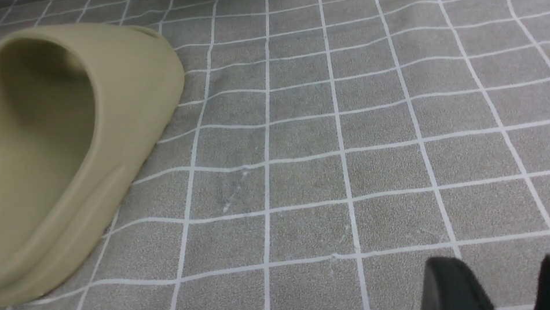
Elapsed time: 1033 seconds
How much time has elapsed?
1033 seconds
Estimate the distance from the camera to the spot at pixel (277, 214). Report lengths in m.
approximately 0.323 m
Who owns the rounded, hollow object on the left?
Can't tell from the photo
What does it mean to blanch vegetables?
Boil briefly, then cool in ice water
Tell me which of the spot at pixel (79, 307) and the olive slides near (47, 147) sits nearer to the lens.
the spot at pixel (79, 307)
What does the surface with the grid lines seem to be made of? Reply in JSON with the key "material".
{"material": "fabric"}
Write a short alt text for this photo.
Olive-beige hollow object on a grey checked surface
